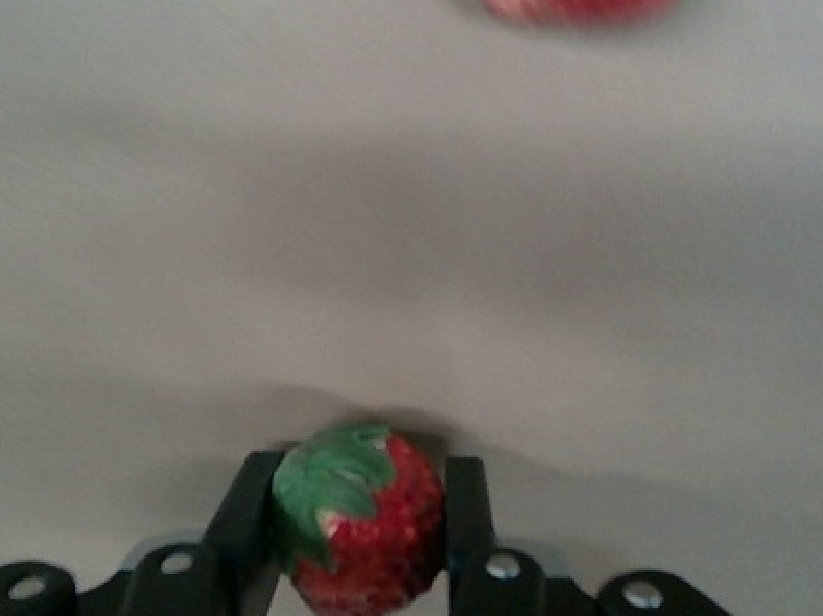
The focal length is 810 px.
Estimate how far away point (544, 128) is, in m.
0.145
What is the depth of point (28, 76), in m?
0.144
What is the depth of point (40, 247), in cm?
15.2
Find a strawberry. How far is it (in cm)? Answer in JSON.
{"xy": [358, 498], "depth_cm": 13.5}
